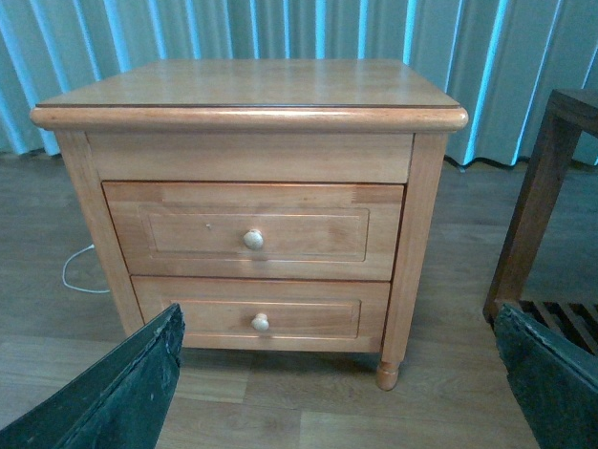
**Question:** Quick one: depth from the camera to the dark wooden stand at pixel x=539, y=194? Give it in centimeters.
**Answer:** 66.3 centimeters from the camera.

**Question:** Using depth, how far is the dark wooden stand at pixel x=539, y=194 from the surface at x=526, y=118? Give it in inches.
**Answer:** The distance is about 39.8 inches.

